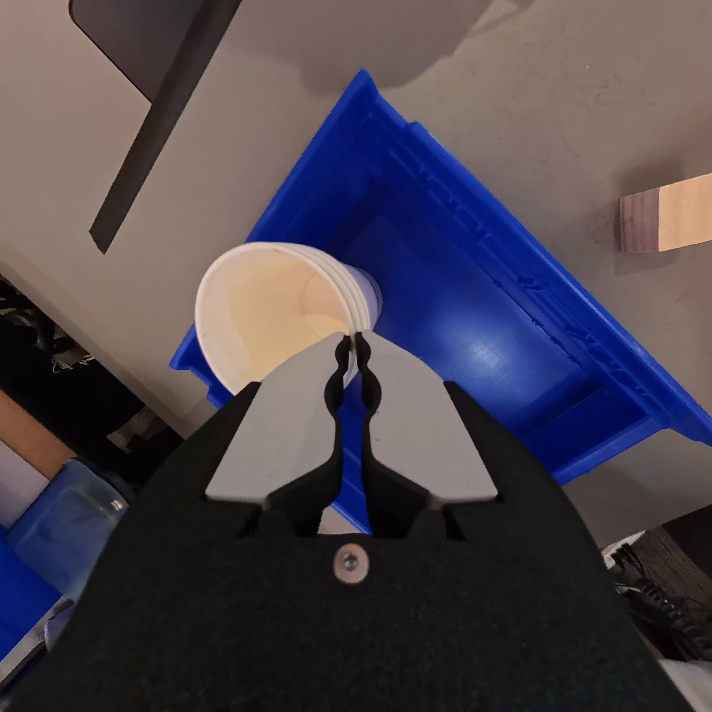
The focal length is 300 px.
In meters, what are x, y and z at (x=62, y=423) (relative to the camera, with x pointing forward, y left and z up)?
(0.352, 0.347, -0.079)

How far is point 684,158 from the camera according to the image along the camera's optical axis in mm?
204

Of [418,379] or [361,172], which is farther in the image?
[361,172]

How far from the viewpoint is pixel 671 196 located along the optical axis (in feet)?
0.597

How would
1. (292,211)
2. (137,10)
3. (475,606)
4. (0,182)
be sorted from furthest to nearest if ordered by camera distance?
(0,182) > (137,10) > (292,211) > (475,606)

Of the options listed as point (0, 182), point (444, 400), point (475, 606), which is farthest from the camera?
point (0, 182)

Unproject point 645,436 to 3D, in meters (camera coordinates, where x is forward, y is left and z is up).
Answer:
(0.219, -0.212, -0.059)

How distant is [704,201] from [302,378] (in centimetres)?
26.2

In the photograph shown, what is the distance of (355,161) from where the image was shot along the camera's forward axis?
0.637 ft

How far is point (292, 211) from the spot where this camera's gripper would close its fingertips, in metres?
0.095

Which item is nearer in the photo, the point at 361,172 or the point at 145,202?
the point at 361,172

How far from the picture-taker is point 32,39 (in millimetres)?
258

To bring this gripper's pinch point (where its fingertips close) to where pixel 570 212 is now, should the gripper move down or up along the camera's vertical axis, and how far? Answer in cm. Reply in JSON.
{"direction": "up", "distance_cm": 9.9}

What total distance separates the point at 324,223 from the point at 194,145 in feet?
0.476

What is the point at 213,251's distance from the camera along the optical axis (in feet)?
0.948

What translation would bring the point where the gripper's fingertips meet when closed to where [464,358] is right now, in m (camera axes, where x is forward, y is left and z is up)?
(0.132, -0.101, -0.012)

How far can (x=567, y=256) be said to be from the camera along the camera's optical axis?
235mm

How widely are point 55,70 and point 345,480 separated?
1.434 ft

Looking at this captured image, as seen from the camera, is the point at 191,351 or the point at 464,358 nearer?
the point at 191,351

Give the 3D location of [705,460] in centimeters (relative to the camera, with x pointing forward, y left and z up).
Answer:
(26.3, -30.8, -9.2)

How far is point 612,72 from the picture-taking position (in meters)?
0.197

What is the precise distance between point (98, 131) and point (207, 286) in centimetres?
26.7

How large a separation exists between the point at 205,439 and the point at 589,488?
360 mm

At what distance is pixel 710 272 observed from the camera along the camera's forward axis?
0.725 ft

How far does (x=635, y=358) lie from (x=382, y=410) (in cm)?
16.3

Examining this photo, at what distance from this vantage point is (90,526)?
0.894 feet

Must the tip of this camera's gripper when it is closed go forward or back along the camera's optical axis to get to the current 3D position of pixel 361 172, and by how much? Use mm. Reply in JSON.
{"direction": "forward", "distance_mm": 68}
